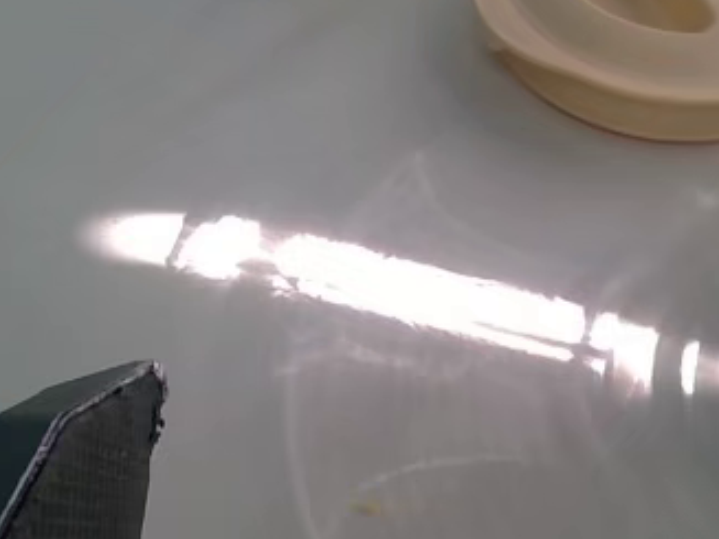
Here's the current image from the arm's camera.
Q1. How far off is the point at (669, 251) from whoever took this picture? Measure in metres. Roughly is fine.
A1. The camera is 0.26 m from the point at (669, 251).

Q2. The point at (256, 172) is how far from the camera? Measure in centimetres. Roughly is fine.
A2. Somewhere near 28 cm.

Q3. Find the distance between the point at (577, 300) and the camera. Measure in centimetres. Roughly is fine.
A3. Close to 25 cm.

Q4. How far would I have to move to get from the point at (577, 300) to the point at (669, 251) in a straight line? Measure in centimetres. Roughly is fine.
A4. I'd say 3 cm.

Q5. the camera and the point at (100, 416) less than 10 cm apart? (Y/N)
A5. Y.

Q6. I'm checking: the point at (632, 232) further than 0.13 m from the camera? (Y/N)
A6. Y.

